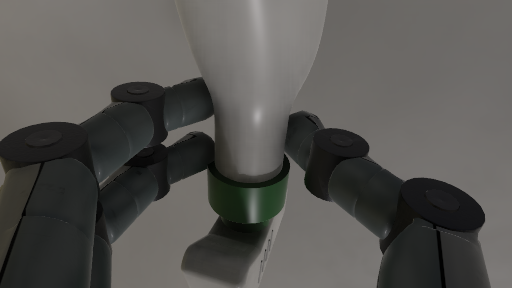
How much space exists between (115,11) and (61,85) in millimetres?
149

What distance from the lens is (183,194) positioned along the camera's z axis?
1.446 feet

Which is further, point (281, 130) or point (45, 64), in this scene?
point (45, 64)

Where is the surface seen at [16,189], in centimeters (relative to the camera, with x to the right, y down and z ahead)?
(-4.5, 0.9, 6.1)

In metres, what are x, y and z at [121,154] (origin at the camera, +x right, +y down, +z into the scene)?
(-0.036, 0.003, 0.086)

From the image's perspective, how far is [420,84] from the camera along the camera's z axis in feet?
0.885

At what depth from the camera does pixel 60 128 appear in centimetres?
7.7

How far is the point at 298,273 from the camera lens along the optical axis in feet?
1.420

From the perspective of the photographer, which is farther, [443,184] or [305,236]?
[305,236]

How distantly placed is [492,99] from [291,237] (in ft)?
0.842

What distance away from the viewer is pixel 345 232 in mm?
372

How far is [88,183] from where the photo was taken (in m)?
0.068

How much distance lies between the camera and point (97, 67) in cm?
38.8

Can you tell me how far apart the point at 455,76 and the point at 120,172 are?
0.858ft

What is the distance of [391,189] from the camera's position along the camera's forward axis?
88 mm

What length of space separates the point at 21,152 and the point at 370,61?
10.39 inches

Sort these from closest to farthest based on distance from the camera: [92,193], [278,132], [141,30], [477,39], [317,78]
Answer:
1. [92,193]
2. [278,132]
3. [477,39]
4. [317,78]
5. [141,30]

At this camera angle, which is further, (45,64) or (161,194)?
(45,64)

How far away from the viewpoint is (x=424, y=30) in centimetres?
25.1

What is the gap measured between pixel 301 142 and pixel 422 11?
7.83 inches

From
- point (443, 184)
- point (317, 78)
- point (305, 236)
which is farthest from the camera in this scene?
point (305, 236)

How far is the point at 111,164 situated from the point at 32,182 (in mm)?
22

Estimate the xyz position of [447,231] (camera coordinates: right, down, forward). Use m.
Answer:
(0.044, 0.020, 0.074)
